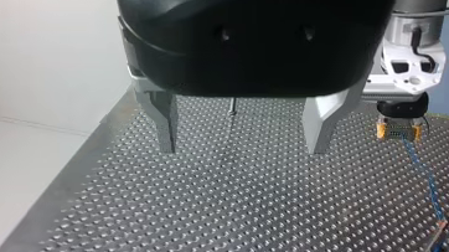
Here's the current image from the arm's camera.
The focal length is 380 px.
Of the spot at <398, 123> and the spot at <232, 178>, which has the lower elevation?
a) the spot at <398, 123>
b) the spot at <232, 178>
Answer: b
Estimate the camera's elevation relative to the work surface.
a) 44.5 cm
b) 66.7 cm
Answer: a
